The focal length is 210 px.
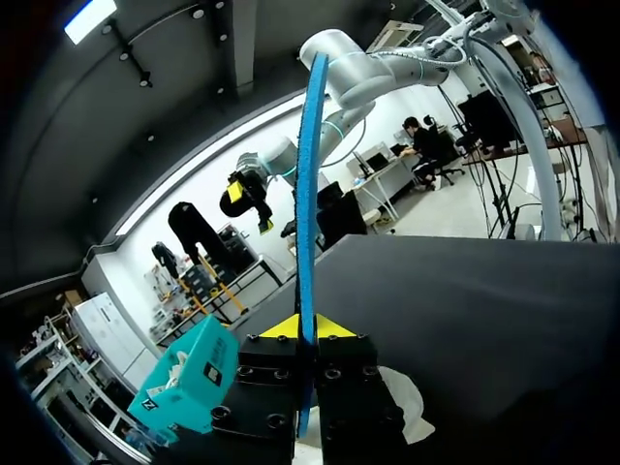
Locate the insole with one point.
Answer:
[310,184]

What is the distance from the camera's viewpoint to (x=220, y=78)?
2180 mm

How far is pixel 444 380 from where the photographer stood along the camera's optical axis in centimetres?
17.1

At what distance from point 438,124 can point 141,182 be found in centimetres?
599.1

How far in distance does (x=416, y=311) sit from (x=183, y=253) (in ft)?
11.146

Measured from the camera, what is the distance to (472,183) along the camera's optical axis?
6.863 feet

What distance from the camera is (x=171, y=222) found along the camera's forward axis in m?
1.868

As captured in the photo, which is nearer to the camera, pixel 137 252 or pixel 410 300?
pixel 410 300

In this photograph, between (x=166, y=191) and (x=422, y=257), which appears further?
(x=166, y=191)

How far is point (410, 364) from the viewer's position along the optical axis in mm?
234

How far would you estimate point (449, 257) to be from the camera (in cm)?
37.3

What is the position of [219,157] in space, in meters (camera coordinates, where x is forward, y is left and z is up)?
(2.997, 1.482, 1.332)

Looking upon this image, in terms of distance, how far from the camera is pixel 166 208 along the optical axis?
2.818m

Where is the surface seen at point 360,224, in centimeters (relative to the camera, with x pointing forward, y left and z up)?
(200.8, -52.5, 13.2)

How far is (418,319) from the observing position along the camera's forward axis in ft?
0.990

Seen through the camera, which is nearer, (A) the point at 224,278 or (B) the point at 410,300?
(B) the point at 410,300

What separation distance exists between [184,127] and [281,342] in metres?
3.534

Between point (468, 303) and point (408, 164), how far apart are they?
403.2 centimetres
